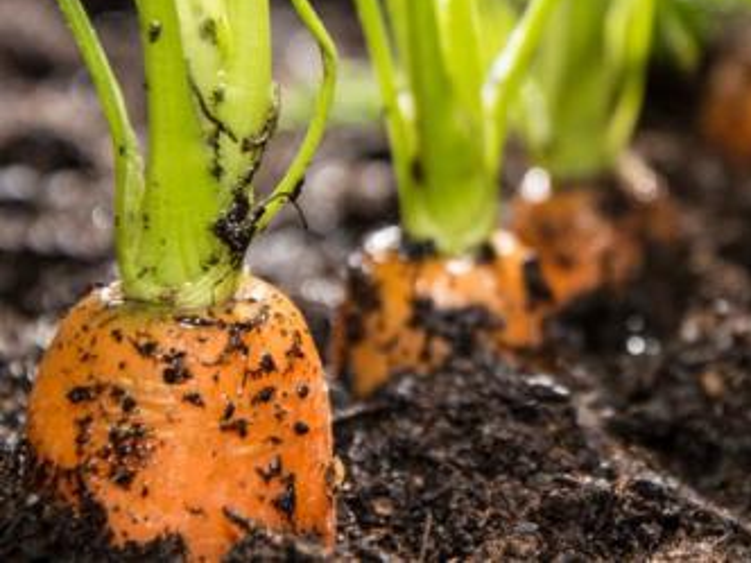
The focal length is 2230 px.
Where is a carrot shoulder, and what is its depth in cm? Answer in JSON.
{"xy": [433, 292], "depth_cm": 33.1}
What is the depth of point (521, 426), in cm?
30.5
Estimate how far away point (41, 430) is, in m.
0.276
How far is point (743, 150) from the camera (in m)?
0.458
